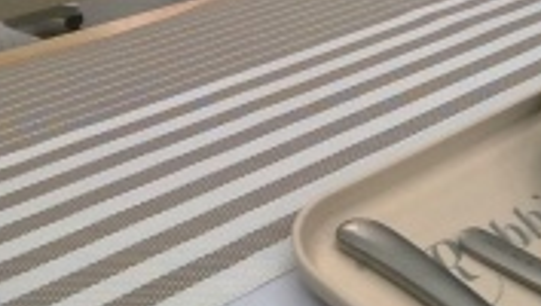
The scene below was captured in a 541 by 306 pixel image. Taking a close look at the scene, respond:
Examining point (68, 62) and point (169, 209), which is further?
point (68, 62)

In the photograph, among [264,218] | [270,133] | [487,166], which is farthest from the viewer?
[270,133]

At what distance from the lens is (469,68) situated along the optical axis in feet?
1.227

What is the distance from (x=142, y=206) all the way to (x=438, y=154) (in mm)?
124

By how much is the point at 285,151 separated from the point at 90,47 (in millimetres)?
186

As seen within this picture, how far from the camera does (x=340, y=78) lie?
37.1cm

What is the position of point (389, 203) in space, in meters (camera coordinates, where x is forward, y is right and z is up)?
(0.266, 0.046, -0.019)

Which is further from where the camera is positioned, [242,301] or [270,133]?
[270,133]

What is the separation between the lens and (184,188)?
0.931 ft

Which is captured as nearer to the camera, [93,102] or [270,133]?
[270,133]

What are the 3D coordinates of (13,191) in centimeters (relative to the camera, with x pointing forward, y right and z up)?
(28.5, -11.4, -1.7)

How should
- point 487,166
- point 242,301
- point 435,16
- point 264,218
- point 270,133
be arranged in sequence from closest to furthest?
point 242,301 < point 264,218 < point 487,166 < point 270,133 < point 435,16

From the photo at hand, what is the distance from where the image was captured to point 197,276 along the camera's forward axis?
9.26 inches

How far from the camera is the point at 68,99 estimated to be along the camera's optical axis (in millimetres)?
364

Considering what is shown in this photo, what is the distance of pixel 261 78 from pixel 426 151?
0.417 feet

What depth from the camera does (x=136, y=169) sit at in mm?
296

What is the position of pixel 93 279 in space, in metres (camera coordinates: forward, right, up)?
(0.235, -0.064, -0.045)

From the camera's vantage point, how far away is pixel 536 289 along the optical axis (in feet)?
0.735

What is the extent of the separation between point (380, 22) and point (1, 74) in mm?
244

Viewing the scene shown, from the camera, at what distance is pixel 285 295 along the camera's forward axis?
0.227 m

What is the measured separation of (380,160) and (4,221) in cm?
16.2

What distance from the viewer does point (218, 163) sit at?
0.980 feet

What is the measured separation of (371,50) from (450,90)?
6.7 cm
